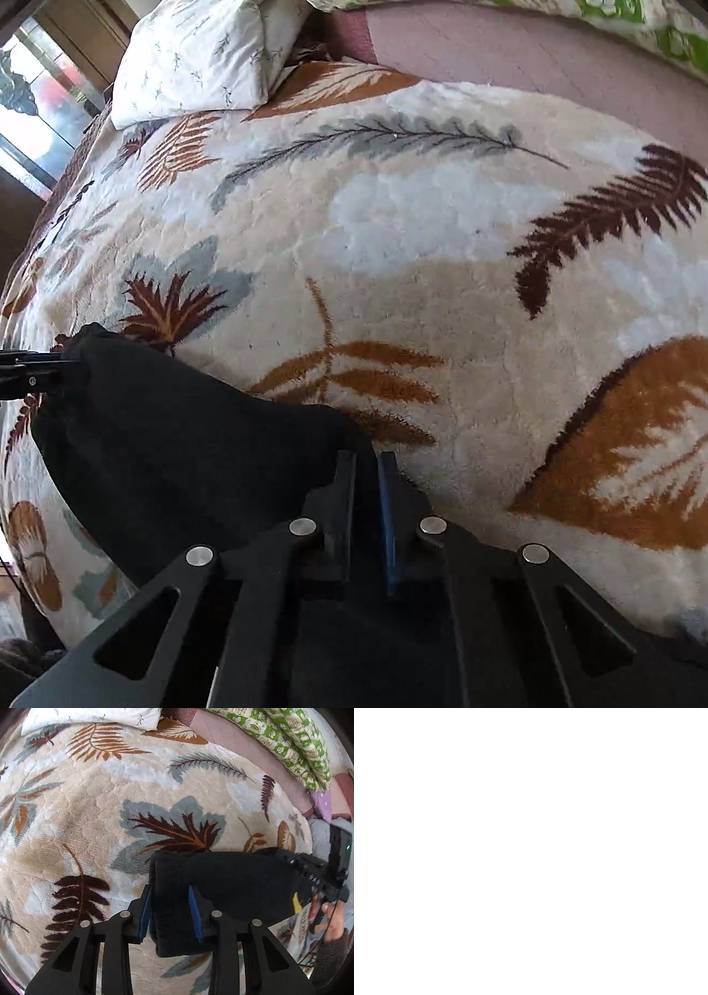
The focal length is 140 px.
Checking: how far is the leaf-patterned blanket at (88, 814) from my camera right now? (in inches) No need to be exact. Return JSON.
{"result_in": 5}
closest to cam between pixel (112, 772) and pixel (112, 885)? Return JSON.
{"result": "pixel (112, 885)"}
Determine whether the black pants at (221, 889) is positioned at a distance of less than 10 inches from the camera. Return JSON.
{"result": true}
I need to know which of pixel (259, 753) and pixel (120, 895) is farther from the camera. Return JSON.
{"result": "pixel (259, 753)"}
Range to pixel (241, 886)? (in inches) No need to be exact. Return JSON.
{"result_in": 6}
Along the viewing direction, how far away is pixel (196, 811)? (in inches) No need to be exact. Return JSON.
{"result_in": 7}
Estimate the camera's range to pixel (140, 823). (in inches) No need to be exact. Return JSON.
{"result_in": 6}
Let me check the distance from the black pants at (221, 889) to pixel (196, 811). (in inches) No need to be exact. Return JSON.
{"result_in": 4}
